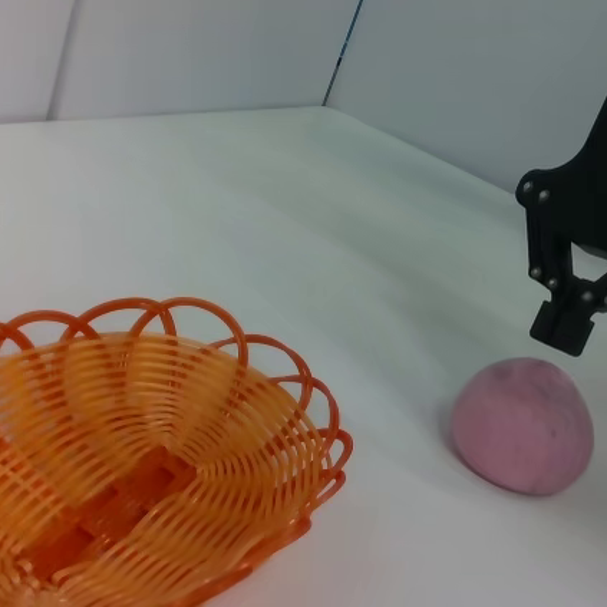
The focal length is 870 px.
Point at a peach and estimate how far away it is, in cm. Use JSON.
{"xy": [524, 424], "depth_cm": 38.1}
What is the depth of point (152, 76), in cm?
66.8
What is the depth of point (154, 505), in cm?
29.5
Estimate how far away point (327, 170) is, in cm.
72.6
